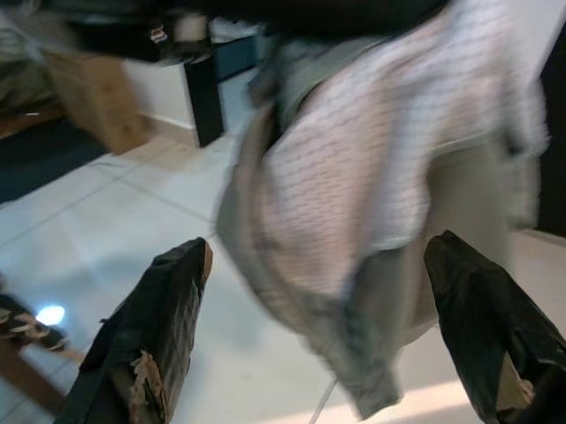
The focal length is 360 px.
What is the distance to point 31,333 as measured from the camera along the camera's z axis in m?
0.643

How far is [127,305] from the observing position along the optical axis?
7.6cm

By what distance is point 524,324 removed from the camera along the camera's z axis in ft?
0.219

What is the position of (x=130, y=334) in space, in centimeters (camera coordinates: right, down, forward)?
(-2.9, 2.3, 6.7)

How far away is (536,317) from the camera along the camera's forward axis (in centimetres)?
6.8

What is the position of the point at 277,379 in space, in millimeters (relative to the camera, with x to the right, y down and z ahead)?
(-18, 380, 818)

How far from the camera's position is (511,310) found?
2.73 inches

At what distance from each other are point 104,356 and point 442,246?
82 mm

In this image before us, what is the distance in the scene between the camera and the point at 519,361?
0.064 metres

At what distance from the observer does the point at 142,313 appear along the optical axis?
73mm

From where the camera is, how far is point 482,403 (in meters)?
0.074

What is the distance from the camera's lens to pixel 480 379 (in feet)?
0.243

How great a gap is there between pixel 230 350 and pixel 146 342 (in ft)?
2.758

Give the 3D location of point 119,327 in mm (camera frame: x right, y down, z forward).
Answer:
(-32, 22, 69)
